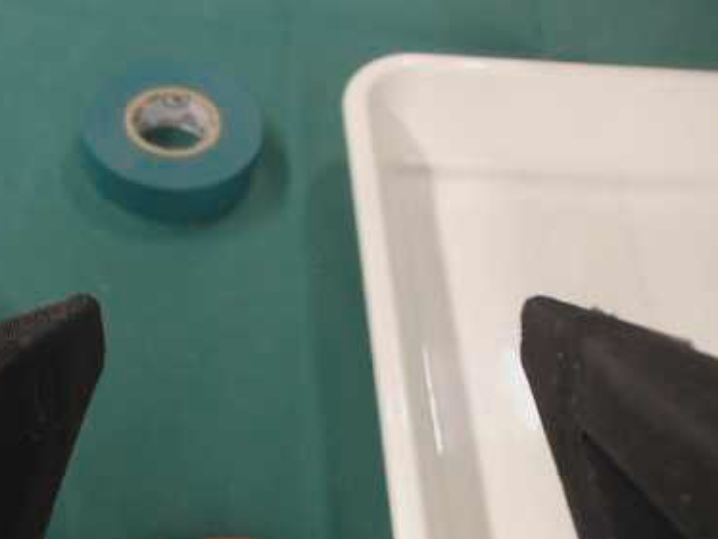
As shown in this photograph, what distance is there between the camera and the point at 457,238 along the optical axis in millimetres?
481

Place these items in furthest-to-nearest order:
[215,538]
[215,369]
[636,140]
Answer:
[636,140] > [215,369] > [215,538]

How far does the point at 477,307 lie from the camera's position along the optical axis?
46.2cm

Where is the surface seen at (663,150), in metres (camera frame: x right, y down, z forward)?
(0.125, -0.049, 0.515)

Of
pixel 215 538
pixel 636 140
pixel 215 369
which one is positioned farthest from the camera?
pixel 636 140

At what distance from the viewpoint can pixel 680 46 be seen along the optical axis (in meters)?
0.58

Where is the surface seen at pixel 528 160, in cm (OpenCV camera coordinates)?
(6.9, -4.4, 50.7)

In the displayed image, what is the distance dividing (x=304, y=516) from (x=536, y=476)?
81 mm

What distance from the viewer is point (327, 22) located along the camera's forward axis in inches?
21.49

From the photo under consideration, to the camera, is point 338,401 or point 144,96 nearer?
point 338,401

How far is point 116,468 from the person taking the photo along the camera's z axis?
395 millimetres

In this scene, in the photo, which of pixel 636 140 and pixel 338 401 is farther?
pixel 636 140

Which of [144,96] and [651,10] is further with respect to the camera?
[651,10]

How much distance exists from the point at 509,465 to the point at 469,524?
0.03 meters

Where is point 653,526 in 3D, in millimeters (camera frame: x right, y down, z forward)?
(30, 26, 126)

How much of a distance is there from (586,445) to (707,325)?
361 millimetres

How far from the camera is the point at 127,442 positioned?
0.40 meters

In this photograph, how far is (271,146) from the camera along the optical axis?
0.49 m

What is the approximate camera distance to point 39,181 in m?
0.46

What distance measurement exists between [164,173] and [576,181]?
0.17m

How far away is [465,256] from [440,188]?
0.03 meters

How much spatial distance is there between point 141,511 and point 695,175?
0.897 ft

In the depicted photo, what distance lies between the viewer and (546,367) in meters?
0.14
